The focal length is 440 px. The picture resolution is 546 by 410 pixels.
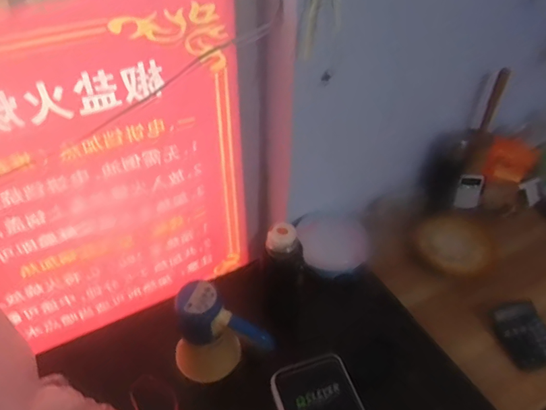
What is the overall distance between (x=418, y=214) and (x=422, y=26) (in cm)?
61.6

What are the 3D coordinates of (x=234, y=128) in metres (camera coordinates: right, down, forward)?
(-0.087, -0.172, 1.001)

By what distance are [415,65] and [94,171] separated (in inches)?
43.57

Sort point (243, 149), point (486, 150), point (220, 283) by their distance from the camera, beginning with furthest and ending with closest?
point (486, 150), point (243, 149), point (220, 283)

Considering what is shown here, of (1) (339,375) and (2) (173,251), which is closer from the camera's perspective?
(1) (339,375)

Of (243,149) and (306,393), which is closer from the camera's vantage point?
(306,393)

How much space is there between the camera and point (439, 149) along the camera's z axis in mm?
1198

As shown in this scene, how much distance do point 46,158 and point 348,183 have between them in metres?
1.265

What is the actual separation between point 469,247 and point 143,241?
0.881m

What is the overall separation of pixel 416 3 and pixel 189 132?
3.001 ft

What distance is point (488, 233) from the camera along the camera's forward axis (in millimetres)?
1237

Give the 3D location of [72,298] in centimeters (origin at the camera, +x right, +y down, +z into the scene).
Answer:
(-49.1, 22.8, 108.6)

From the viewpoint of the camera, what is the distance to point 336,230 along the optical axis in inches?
42.49

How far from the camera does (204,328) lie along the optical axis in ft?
2.569

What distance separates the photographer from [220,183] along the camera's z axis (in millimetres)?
1078

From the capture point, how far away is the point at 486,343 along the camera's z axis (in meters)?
1.034

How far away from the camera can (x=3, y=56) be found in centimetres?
69.6

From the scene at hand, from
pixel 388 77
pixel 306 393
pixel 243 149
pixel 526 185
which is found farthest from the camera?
pixel 388 77

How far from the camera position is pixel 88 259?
3.454 ft

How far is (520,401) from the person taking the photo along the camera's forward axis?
99.4 centimetres

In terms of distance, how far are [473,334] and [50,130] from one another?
1.003 meters

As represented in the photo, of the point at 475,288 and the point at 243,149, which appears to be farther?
the point at 475,288

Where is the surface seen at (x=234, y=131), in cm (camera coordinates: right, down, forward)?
(-8.6, -16.6, 100.8)
